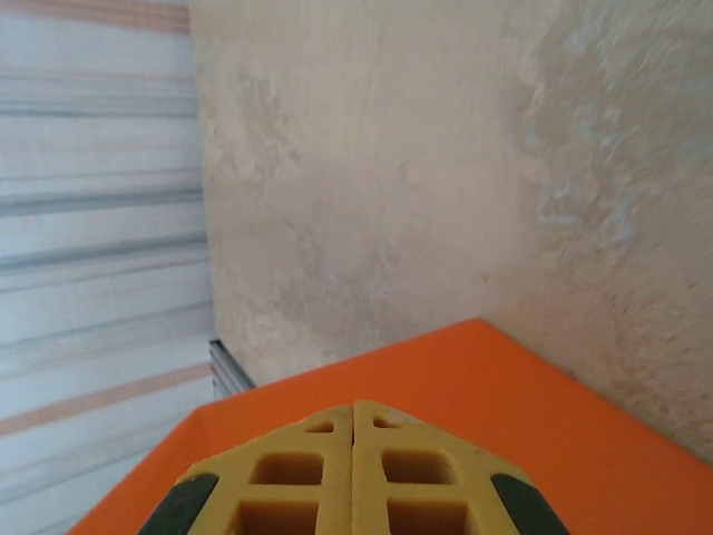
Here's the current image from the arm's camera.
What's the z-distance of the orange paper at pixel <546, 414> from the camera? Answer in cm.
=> 16.5 cm.
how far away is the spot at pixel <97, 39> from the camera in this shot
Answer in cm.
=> Around 52.2 cm.
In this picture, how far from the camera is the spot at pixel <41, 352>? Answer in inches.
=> Estimated at 23.3 in.
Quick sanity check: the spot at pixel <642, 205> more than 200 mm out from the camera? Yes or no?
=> no
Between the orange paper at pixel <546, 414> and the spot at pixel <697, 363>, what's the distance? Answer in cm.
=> The distance is about 5.4 cm.
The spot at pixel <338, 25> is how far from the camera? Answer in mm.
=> Close to 288 mm.
